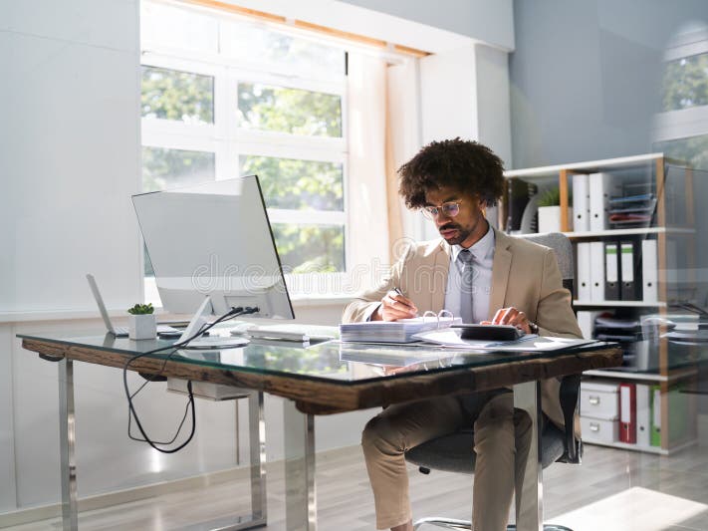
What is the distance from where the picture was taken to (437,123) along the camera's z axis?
4.56 m

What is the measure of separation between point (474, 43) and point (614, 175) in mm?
1104

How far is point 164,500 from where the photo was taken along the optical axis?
3156 millimetres

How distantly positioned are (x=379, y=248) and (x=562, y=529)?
2.29m

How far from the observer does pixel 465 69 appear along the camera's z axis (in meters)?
4.41

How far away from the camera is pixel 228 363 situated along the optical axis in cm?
152

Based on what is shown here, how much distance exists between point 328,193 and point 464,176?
6.75 ft

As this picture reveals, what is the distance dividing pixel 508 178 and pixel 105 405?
2.46m

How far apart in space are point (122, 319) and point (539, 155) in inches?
102

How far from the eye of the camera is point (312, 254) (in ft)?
14.1

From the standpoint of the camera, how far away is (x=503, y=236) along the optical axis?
7.70 ft

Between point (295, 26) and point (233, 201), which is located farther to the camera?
point (295, 26)

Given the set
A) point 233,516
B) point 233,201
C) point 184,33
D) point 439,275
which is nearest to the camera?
point 233,201

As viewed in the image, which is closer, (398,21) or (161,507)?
(161,507)

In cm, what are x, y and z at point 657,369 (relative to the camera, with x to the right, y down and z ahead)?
(141, 48, 355)

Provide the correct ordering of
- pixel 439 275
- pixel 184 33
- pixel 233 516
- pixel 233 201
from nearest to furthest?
pixel 233 201 < pixel 439 275 < pixel 233 516 < pixel 184 33

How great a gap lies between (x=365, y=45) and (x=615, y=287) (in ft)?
6.29

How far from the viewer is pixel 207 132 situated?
152 inches

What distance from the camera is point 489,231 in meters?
2.37

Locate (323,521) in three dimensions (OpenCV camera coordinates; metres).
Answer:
(-0.11, 0.95, 2.82)

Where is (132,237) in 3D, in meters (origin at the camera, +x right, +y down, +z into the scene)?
(-0.93, -0.12, 3.20)

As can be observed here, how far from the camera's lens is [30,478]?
9.56 ft
